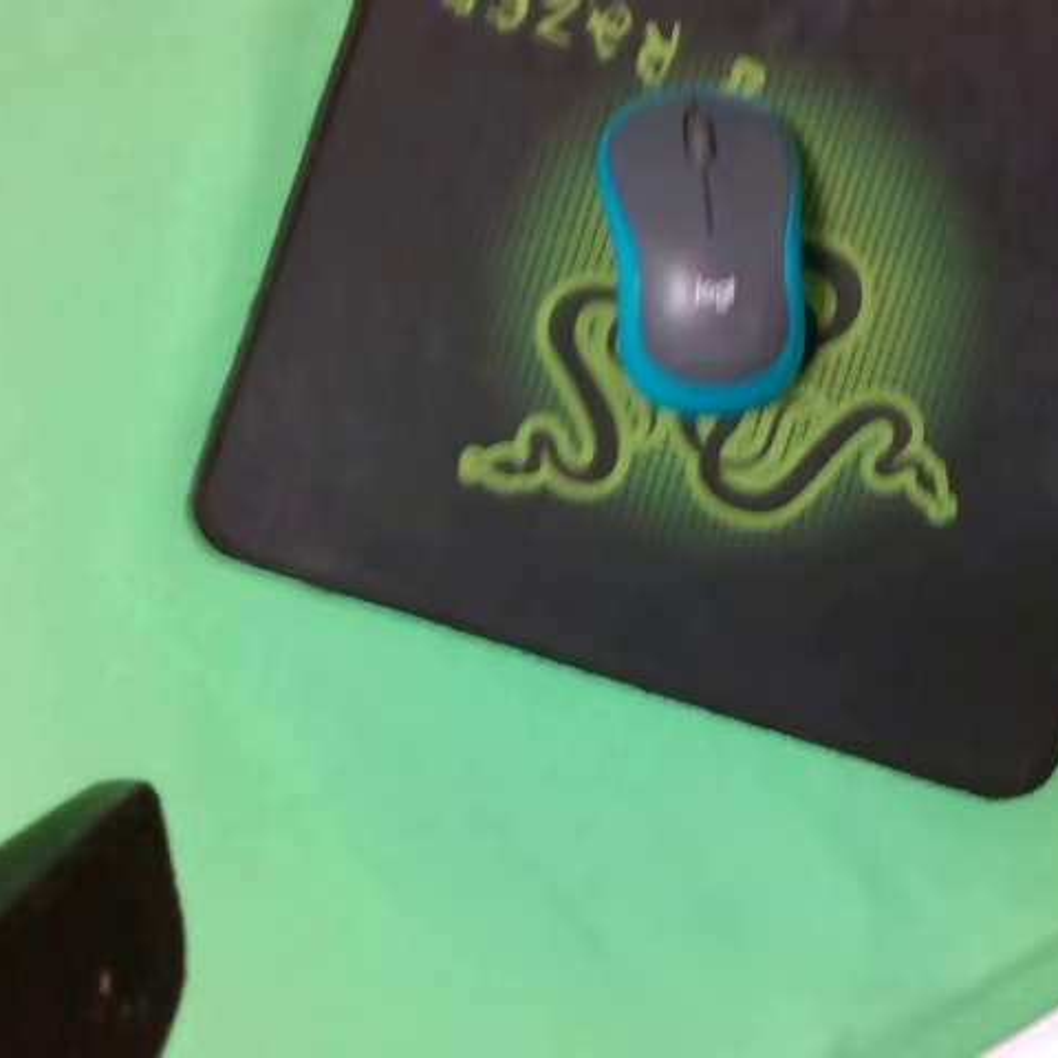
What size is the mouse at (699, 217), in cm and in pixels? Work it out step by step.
True span: about 9.3 cm
Edges: (696, 94), (706, 414)
Apparent span = sqrt((706 - 696)^2 + (414 - 94)^2) = 320 px
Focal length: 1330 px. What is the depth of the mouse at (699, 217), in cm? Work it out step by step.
Depth = focal length * true span / apparent span = 1330 * 9.3 / 320 = 38.7 cm
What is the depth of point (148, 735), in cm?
40.4
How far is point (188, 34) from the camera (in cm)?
40.3
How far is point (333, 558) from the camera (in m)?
0.406
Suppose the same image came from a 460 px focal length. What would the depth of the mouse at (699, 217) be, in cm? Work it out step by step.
Depth = focal length * true span / apparent span = 460 * 9.3 / 320 = 13.4 cm
